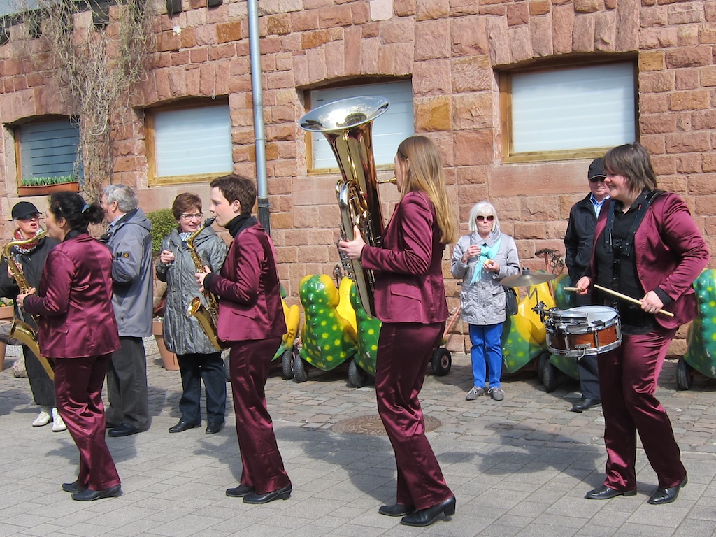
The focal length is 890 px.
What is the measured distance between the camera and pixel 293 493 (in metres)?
5.14

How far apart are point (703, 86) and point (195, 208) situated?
493 centimetres

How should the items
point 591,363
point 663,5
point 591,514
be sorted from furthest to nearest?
point 663,5 > point 591,363 > point 591,514

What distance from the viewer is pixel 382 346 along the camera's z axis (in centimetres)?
454

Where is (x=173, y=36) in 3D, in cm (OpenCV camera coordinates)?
(-236, -297, 1130)

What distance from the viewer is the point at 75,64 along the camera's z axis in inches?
472

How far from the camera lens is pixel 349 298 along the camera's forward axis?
28.7ft

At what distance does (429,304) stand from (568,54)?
5405 millimetres

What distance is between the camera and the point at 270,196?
10.8m

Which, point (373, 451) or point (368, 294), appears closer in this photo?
point (368, 294)

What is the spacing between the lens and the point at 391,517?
464cm

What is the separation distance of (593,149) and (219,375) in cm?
470

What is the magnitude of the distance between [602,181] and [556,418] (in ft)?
6.14

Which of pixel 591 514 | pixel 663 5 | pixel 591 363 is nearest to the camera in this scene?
pixel 591 514

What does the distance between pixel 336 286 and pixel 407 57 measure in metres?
2.67

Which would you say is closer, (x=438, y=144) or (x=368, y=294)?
(x=368, y=294)

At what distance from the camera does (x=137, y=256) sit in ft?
22.1

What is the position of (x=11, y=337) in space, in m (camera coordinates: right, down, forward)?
(-2.62, 0.52, 6.68)

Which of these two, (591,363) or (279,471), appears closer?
(279,471)

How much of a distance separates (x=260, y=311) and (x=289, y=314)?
419 cm

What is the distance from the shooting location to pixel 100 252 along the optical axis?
5316 mm

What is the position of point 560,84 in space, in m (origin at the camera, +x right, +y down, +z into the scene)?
(2.13, -1.94, 9.34)

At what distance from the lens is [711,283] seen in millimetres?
7004
